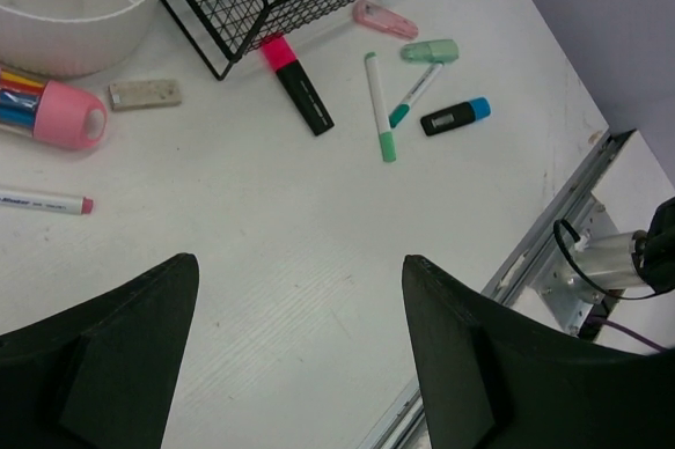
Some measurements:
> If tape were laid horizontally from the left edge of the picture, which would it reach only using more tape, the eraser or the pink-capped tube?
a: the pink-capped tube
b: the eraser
b
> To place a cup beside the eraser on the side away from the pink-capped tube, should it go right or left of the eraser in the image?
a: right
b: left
a
